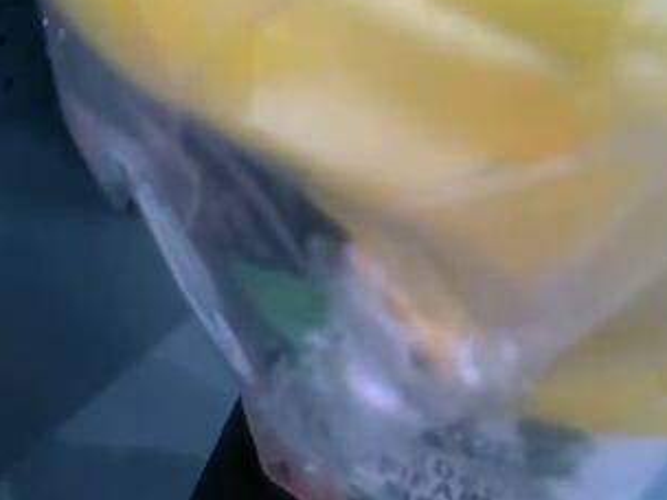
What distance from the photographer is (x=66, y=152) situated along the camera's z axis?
0.377m

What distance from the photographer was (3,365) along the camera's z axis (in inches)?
11.25

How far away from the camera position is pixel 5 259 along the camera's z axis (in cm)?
32.2

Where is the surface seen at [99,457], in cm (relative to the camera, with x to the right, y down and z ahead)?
(-8.4, 7.6, 26.5)

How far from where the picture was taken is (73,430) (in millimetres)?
270

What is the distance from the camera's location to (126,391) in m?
0.286

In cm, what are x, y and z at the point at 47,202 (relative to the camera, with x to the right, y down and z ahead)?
(-13.2, -2.1, 35.0)

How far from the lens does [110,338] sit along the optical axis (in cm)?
30.2

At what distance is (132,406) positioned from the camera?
0.923 ft

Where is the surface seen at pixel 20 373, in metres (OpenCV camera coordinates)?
(-0.119, 0.048, 0.284)

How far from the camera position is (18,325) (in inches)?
11.79

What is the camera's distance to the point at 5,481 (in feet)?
0.829
